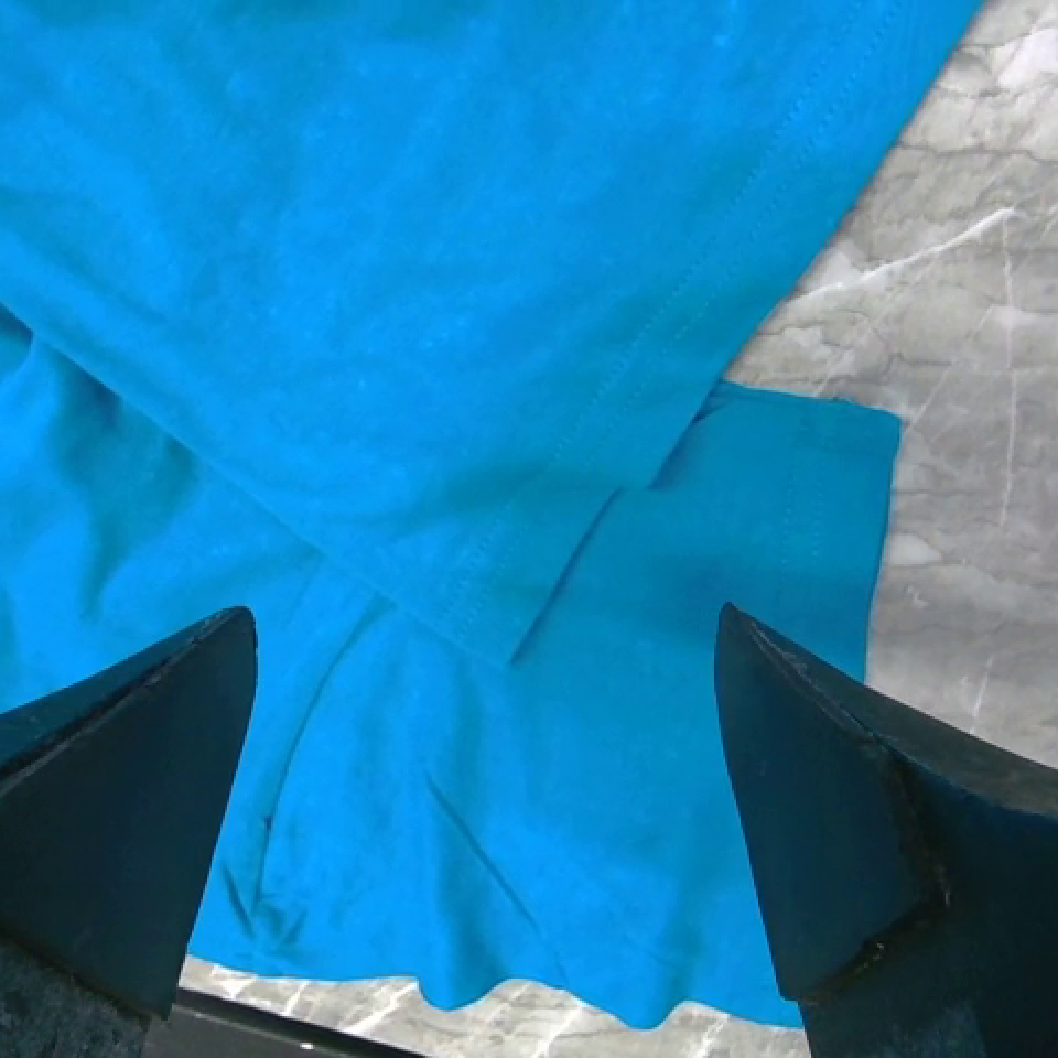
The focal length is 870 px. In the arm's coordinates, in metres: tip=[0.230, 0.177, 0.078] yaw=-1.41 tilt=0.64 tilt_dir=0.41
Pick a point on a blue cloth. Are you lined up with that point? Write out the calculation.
Blue cloth: pixel (329, 318)
Spot straight below the gripper: (542, 530)
Offset right in the image ~ -0.053 m
Offset up in the image ~ 0.051 m
Image right, in the arm's axes = (cos(yaw), sin(yaw)) = (cos(-1.41), sin(-1.41)) = (0.160, -0.987)
Image up, in the arm's axes = (-sin(yaw), cos(yaw)) = (0.987, 0.160)
Move = offset right * image right + offset up * image up = -0.053 * (0.160, -0.987) + 0.051 * (0.987, 0.160) = (0.042, 0.060) m
Target = tip + move = (0.230, 0.177) + (0.042, 0.060) = (0.272, 0.237) m
Distance to move = sqrt(0.042**2 + 0.060**2) = 0.073 m
Lined up (within 0.02 m)? 0.073 >= 0.02, so no
